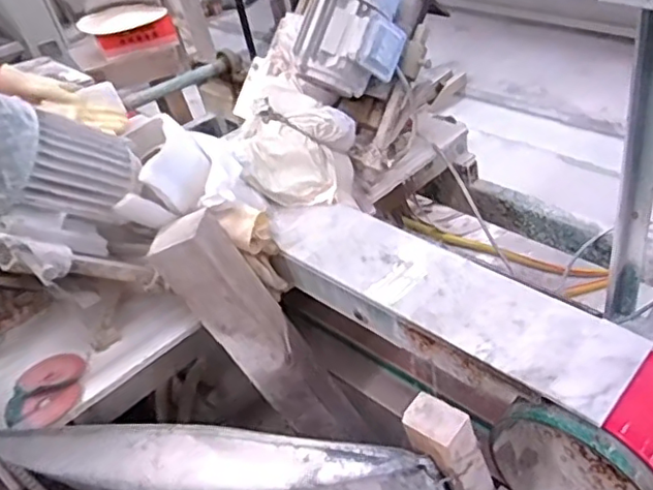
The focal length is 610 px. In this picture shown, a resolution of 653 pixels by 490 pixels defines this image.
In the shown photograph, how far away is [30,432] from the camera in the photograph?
2.942 feet

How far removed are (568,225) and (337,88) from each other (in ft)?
2.12

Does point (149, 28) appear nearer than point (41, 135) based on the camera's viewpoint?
No

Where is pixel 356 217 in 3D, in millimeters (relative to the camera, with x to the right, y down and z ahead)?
(57, -46, 1051)

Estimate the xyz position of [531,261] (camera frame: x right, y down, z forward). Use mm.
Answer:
(664, 54, 1900)

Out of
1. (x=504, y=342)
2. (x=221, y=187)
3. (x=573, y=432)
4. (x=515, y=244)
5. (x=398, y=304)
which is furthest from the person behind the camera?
(x=515, y=244)

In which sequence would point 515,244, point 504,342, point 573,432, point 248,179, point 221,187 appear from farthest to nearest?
point 515,244 → point 248,179 → point 221,187 → point 504,342 → point 573,432

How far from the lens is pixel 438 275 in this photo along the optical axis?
90.3 cm

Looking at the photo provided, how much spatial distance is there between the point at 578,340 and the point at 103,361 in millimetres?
703

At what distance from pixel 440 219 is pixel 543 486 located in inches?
54.33

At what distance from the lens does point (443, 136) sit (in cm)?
140.6

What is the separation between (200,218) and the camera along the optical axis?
937mm

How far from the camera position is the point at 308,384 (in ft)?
3.46

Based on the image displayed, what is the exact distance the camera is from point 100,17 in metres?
2.09

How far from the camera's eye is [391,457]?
0.79m

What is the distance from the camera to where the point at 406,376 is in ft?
3.78

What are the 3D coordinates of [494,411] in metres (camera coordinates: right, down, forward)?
(0.289, 0.286, 1.022)

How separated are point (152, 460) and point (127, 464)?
3.2 centimetres

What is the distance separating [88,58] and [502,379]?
189.8 centimetres

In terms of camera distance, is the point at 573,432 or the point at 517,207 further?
the point at 517,207

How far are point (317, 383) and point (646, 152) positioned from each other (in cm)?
70.0

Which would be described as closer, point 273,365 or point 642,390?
point 642,390

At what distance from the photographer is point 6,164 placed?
834mm
